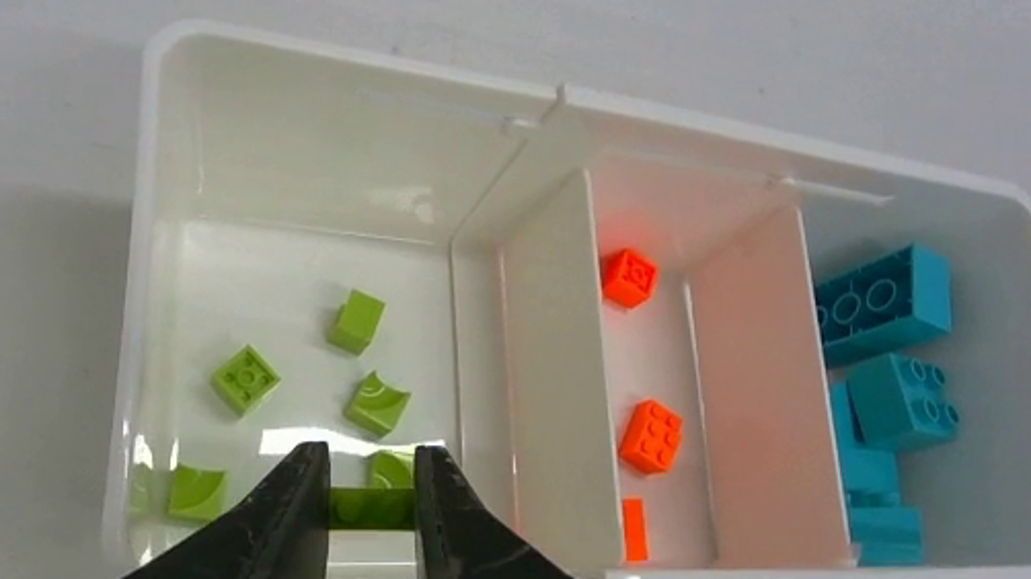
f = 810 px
If pixels are streamed from the bottom row upward, does the lime green brick at pixel 391,471 arrive before the lime green lego at pixel 243,382?
Answer:
Yes
A puck slides from the lime green lego at pixel 243,382 horizontally toward the left border of the image. Will it go over the image's central vertical line?
Answer:
No
